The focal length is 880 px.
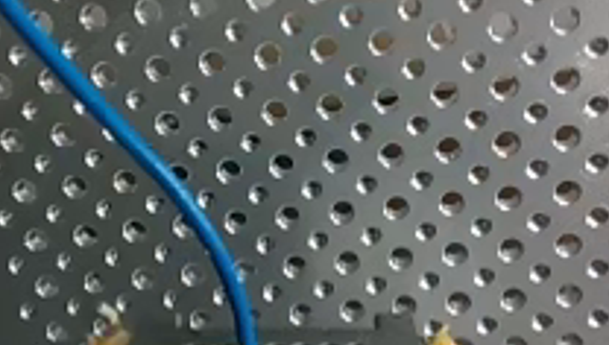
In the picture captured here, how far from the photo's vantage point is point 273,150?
1.061ft

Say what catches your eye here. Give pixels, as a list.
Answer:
- cable (80, 89)

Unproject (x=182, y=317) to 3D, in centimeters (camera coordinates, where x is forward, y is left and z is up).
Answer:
(34.5, 4.8, -5.8)

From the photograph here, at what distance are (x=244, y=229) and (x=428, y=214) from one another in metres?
0.069

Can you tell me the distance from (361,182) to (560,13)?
0.089 m

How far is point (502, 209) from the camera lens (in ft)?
1.064

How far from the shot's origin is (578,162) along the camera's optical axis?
31.8 centimetres

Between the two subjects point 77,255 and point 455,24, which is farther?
point 77,255

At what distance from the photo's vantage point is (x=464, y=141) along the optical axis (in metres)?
0.318

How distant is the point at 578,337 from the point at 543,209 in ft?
0.182

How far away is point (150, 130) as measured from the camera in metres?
0.324

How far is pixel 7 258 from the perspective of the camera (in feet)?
1.125

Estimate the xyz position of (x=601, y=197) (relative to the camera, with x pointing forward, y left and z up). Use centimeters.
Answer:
(32.0, -10.6, -0.9)

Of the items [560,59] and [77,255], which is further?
[77,255]

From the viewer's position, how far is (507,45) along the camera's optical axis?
1.011 ft

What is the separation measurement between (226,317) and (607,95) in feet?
0.527

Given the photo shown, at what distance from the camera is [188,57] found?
1.037 feet
